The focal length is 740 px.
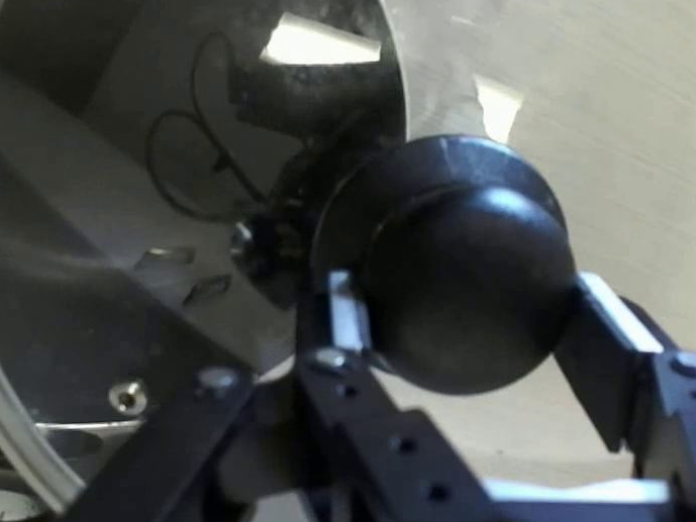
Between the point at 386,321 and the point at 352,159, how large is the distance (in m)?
0.067

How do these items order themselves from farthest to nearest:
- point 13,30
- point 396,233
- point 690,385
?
1. point 13,30
2. point 396,233
3. point 690,385

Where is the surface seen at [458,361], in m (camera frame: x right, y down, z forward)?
(0.022, 0.021, 0.152)

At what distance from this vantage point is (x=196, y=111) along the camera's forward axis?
19.7 cm

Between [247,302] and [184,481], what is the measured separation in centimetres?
11.7

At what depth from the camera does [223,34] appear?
19.2 centimetres

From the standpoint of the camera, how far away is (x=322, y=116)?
0.201 metres

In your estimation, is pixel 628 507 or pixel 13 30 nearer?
pixel 628 507

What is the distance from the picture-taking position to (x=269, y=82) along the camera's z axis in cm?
19.7

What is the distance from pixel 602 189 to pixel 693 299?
0.119 m

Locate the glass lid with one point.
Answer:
(443,55)

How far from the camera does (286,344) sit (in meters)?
0.216

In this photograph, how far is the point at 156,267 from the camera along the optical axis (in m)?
0.207

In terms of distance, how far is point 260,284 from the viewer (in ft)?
0.687

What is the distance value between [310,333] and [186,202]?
76mm

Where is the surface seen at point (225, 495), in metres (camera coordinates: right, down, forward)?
(-0.019, 0.036, 0.113)

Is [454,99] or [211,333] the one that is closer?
[211,333]

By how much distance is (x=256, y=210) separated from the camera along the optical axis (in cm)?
20.5
